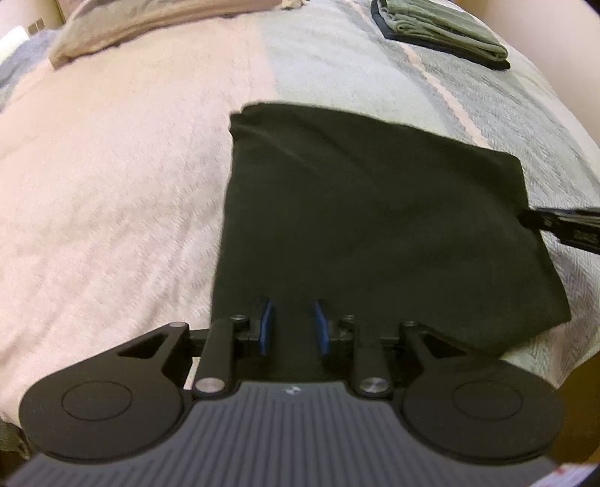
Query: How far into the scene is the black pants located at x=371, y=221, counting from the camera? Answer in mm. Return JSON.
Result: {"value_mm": 195}
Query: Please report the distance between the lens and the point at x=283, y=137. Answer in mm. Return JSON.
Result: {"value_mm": 243}
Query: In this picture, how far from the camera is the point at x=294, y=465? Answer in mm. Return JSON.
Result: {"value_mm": 42}
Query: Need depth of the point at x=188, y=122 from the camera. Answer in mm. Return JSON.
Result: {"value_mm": 313}
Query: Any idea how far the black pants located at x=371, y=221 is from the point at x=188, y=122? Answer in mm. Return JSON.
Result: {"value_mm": 260}
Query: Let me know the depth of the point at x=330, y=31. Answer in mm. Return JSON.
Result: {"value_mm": 445}
